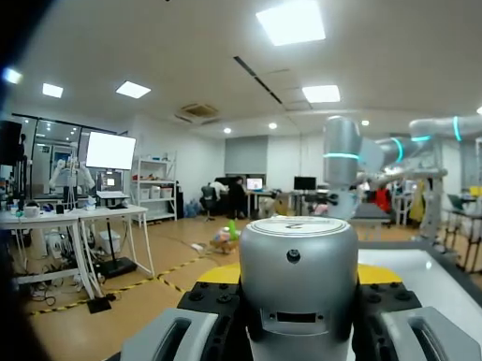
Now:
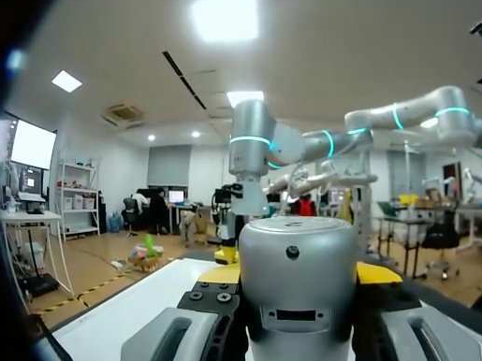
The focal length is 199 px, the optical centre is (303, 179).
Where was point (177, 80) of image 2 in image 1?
[251, 80]
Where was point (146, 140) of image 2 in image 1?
[222, 133]
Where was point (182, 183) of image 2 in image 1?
[261, 171]
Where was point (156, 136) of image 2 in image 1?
[232, 129]
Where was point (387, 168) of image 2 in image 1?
[458, 159]
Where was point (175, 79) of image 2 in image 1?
[249, 79]
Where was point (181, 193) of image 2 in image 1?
[259, 180]
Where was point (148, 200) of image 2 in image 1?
[226, 188]
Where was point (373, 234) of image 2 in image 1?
[442, 225]
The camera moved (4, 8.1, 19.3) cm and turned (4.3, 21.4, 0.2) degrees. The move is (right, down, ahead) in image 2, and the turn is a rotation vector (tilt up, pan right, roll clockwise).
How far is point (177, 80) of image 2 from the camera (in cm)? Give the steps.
Same point in image 1: (251, 80)
Lens distortion: too large to triangulate
Depth ≈ 220.0 cm
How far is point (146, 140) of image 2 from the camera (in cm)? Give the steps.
Same point in image 1: (222, 133)
Lens distortion: too large to triangulate
Depth ≈ 410.1 cm
